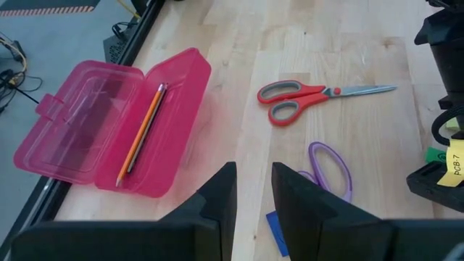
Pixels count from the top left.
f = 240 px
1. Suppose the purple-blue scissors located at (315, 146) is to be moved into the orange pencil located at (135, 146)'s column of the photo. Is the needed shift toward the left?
yes
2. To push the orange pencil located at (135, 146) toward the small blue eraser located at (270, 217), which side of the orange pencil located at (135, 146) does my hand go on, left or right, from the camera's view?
left
